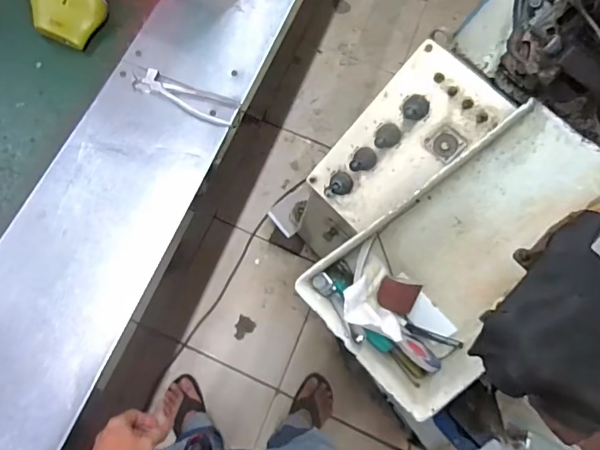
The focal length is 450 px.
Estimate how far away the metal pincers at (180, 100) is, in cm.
77.0
